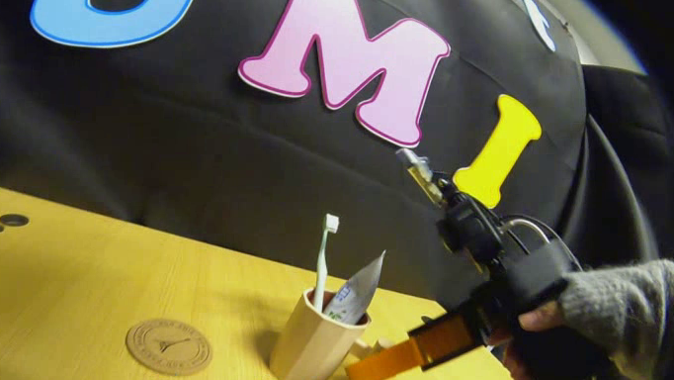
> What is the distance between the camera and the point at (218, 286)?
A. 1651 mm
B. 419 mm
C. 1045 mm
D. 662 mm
B
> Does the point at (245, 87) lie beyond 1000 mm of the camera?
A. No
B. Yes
A
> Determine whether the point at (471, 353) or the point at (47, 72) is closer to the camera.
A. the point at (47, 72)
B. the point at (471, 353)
A
